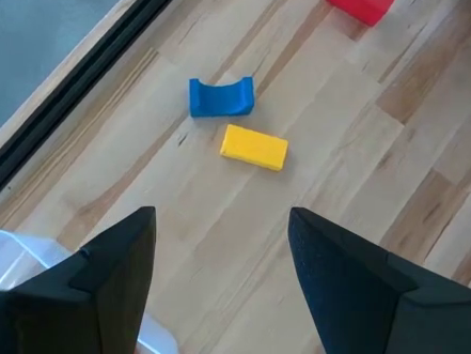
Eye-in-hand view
true width of the yellow block at <250, 145> (meters)	0.031
